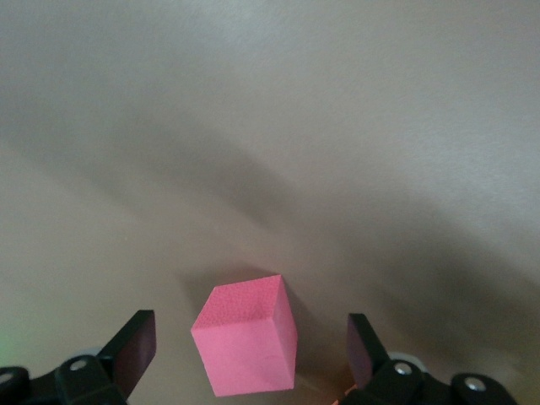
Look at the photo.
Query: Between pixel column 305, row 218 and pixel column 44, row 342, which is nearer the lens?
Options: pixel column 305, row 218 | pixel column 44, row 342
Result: pixel column 305, row 218
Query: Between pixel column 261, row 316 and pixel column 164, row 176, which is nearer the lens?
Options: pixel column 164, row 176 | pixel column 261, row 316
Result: pixel column 261, row 316
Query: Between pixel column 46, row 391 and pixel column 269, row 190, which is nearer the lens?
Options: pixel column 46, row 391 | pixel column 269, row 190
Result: pixel column 46, row 391
